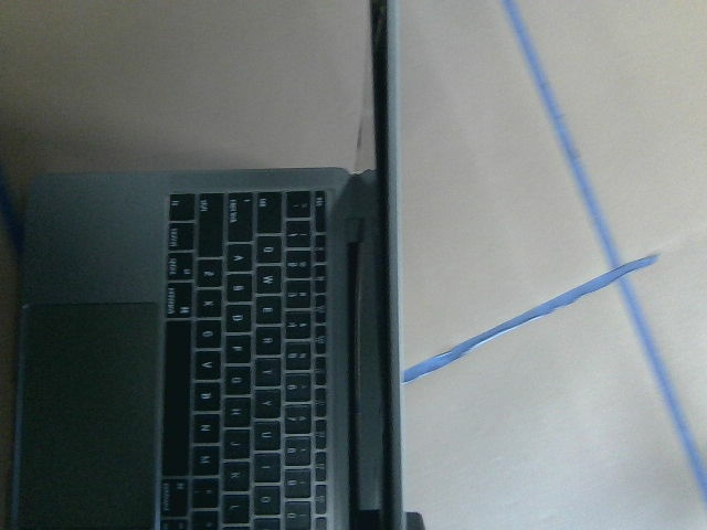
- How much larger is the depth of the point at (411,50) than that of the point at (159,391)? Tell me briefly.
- I'd say 0.119 metres.
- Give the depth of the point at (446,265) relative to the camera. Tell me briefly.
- Maybe 0.386 metres.
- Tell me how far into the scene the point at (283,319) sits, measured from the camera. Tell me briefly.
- I'd say 0.288 metres.
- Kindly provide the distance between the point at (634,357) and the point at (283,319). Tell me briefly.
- About 0.294 metres.
